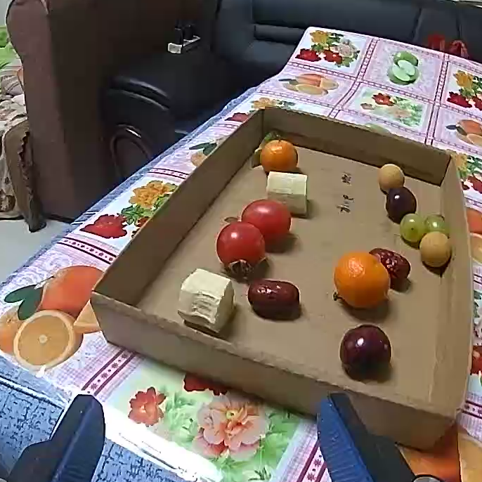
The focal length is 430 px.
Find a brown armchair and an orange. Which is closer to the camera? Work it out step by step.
Brown armchair: pixel (76, 27), depth ~ 113.8 cm
Orange: pixel (362, 280), depth ~ 24.6 cm
Depths: 24.6 < 113.8
Closer to the camera: orange
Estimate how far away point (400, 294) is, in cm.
27.5
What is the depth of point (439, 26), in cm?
118.2
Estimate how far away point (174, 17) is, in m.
1.519
